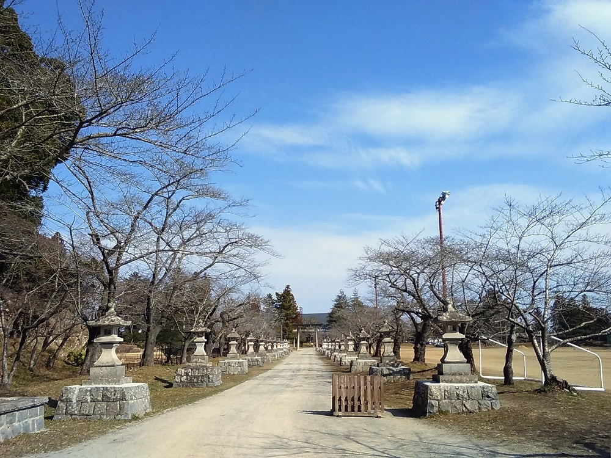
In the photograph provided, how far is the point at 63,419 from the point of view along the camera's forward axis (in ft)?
34.7

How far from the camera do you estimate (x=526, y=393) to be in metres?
12.8

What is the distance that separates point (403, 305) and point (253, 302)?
22152 millimetres

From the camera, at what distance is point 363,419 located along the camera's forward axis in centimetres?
1071

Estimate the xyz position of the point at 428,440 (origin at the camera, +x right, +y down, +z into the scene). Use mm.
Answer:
(2080, 3594, 8375)

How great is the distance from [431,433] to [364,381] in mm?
2655

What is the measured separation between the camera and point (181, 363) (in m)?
31.3

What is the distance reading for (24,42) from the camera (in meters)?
9.20

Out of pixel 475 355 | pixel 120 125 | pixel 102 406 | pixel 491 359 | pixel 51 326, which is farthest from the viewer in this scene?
pixel 475 355

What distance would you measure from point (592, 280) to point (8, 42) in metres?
14.5

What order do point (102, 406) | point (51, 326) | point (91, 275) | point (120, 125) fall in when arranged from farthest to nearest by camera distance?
point (51, 326), point (91, 275), point (102, 406), point (120, 125)

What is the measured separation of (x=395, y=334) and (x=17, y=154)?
27224 millimetres

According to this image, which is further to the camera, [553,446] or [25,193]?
[25,193]

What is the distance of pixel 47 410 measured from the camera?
11.6 meters

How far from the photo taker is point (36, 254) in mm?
14398

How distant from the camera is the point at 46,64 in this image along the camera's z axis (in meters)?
7.93

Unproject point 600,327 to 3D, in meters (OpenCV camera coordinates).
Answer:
(12.03, 4.00, 20.12)

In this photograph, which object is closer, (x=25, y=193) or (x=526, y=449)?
(x=526, y=449)

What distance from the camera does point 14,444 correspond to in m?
7.77

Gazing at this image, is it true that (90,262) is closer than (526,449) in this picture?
No

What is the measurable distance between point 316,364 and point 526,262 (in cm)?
2784

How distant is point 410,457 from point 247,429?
3731 millimetres

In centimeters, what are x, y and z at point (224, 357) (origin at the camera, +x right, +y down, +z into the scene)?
(-623, 989, 3794)
